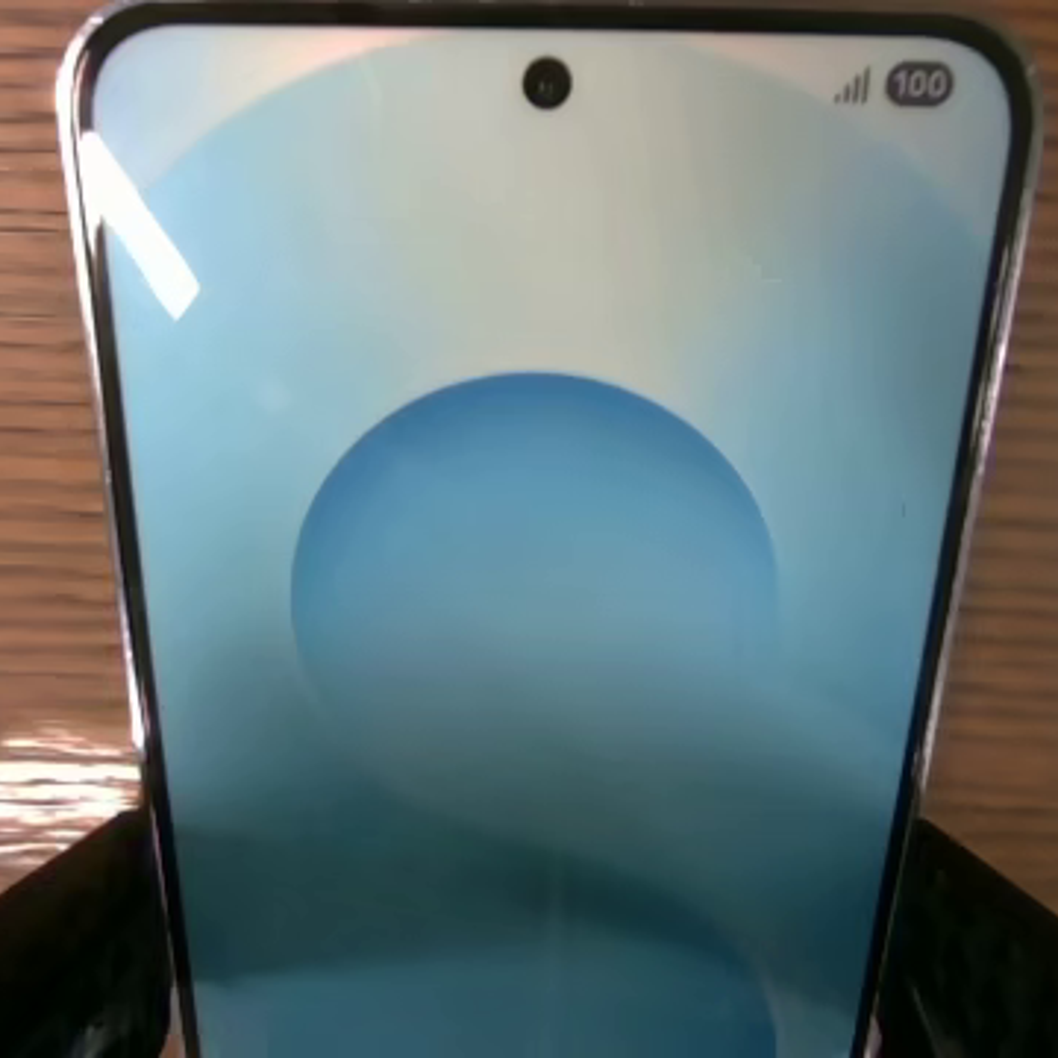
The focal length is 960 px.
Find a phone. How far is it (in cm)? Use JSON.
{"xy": [548, 268], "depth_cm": 7.5}
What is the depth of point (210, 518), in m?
0.081
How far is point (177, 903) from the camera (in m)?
0.092
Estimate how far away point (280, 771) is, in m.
0.088
